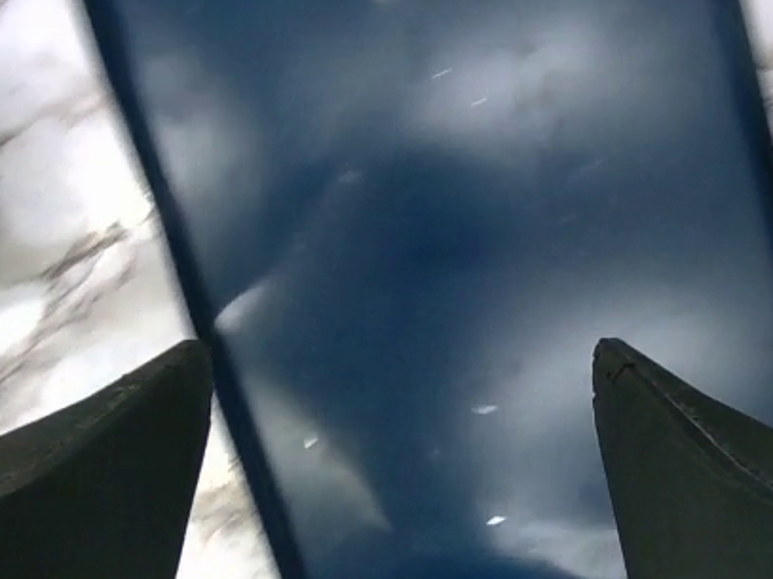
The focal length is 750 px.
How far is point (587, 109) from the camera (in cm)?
26.3
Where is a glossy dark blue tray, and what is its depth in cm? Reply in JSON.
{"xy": [449, 124], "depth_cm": 26.4}
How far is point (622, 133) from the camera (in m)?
0.264
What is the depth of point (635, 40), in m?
0.259
